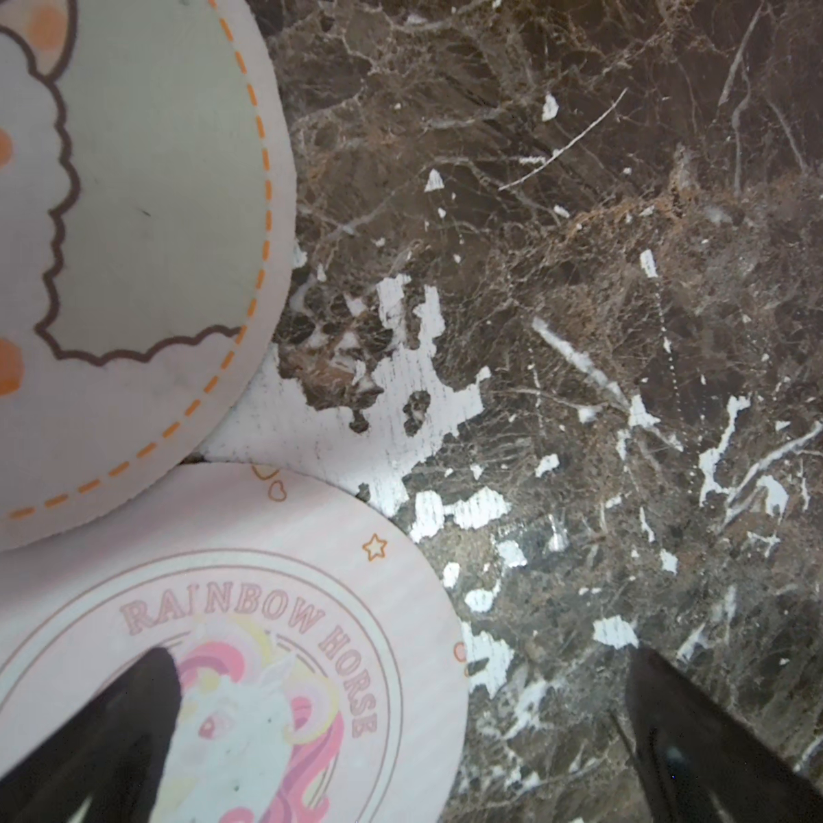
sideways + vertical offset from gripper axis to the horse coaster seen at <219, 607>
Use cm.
5.6 centimetres to the left / 2.6 centimetres down

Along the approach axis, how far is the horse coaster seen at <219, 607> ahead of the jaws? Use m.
About 0.038 metres

